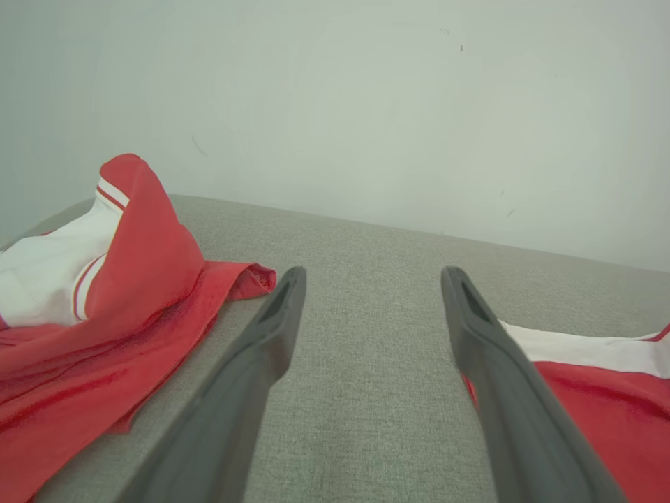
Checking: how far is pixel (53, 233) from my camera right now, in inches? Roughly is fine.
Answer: 11 inches
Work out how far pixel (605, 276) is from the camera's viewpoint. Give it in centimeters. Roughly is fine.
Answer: 42 centimeters
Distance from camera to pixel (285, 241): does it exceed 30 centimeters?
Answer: yes
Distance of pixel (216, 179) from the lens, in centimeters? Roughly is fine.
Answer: 60 centimeters
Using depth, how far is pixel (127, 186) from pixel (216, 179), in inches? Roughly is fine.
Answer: 13 inches
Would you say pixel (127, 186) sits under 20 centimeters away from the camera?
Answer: no
